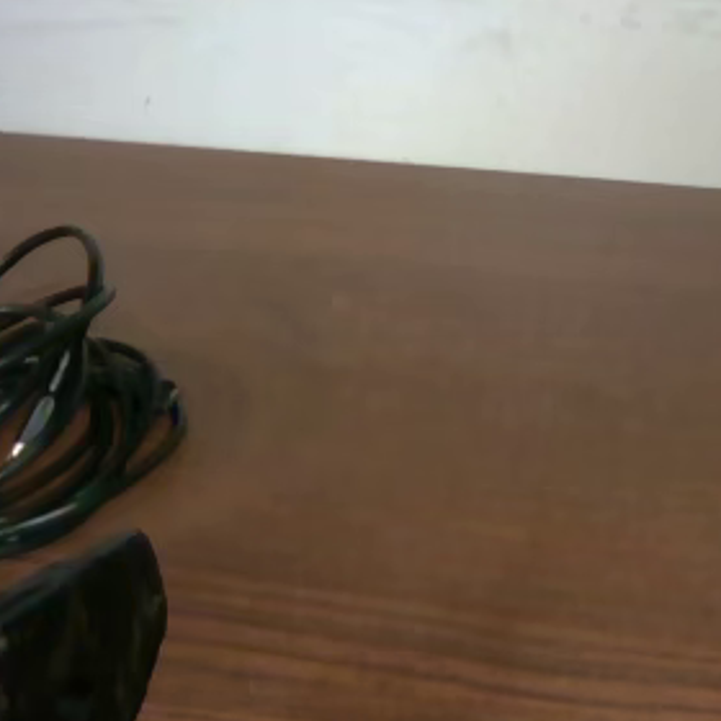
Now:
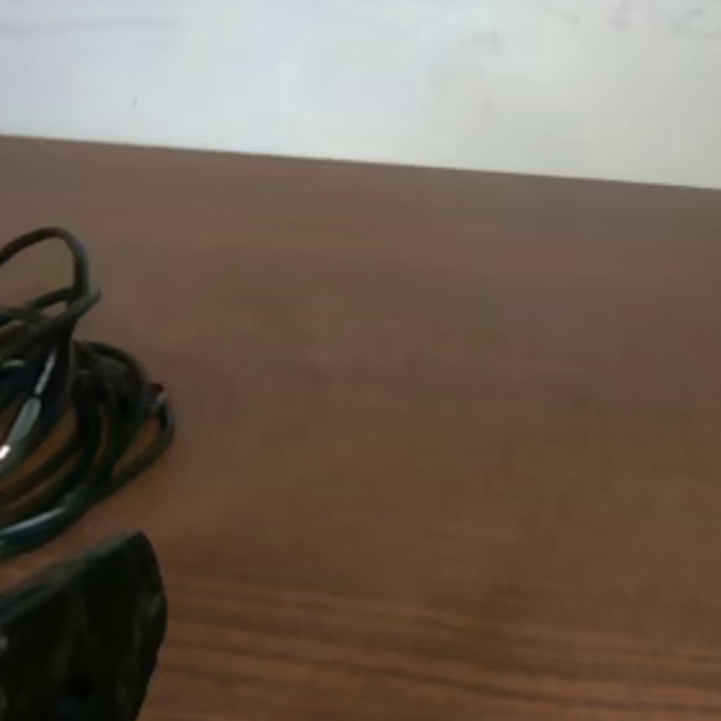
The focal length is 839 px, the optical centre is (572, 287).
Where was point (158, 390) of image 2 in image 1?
[170, 387]
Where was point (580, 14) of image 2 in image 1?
[591, 14]
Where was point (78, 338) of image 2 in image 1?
[92, 336]
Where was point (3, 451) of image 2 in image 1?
[18, 448]
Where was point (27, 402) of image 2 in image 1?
[41, 400]
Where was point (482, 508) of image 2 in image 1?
[492, 507]
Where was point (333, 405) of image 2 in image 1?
[344, 403]
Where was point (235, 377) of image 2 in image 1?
[246, 375]
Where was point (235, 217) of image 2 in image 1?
[246, 216]
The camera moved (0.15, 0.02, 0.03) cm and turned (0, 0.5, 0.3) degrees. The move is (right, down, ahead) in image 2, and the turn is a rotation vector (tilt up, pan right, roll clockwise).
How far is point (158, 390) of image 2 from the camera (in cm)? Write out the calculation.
Same point in image 1: (170, 387)
Lens distortion: small
Without the rotation = (170, 387) rotated by (0, -0.5, -0.3) degrees = (161, 390)
Disparity in x = 161 − 158 = 3 px, too small to triangulate
Depth by eye ≈ 37.7 cm
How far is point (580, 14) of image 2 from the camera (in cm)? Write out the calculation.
Same point in image 1: (591, 14)
Lens distortion: small
Without the rotation = (591, 14) rotated by (0, -0.5, -0.3) degrees = (582, 14)
Disparity in x = 582 − 580 = 2 px, too small to triangulate
Depth by eye ≈ 57.7 cm
